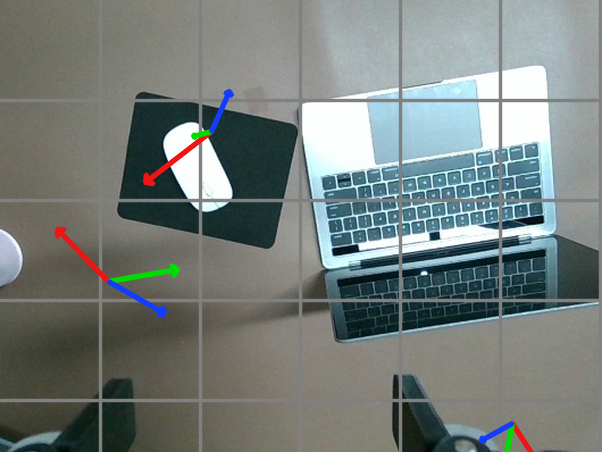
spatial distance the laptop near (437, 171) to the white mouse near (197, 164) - 297 millimeters
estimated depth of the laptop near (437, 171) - 547 millimeters
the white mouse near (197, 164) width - 57 millimeters
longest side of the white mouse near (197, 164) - 112 millimeters
